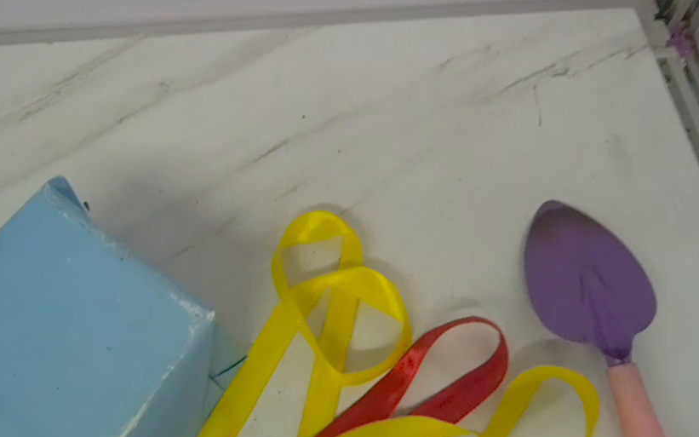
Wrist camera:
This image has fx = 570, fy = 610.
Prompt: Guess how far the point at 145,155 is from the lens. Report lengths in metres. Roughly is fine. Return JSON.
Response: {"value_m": 0.42}

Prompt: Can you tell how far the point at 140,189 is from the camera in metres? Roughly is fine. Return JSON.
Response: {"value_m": 0.41}

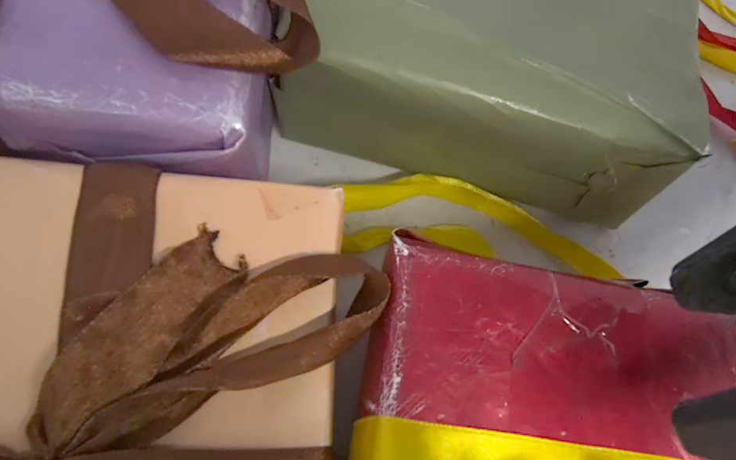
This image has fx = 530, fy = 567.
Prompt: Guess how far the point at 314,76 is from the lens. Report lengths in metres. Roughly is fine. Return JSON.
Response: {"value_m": 0.21}

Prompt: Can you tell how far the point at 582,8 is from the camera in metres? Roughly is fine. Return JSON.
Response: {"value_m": 0.22}

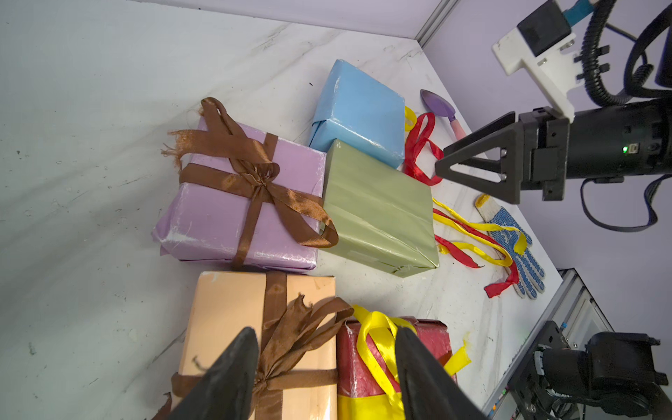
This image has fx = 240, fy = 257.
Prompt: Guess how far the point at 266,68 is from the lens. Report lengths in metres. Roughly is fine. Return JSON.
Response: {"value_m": 0.41}

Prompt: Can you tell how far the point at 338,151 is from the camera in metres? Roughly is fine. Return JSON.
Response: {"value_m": 0.32}

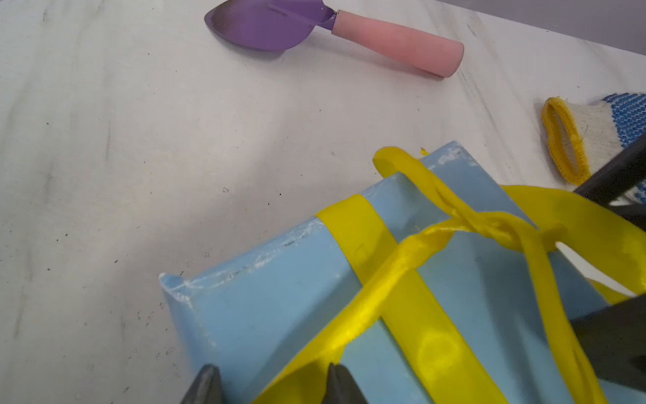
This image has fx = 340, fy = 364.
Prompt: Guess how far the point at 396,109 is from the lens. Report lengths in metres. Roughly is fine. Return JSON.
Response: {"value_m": 0.27}

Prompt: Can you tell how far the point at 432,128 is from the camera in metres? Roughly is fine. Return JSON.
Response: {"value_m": 0.26}

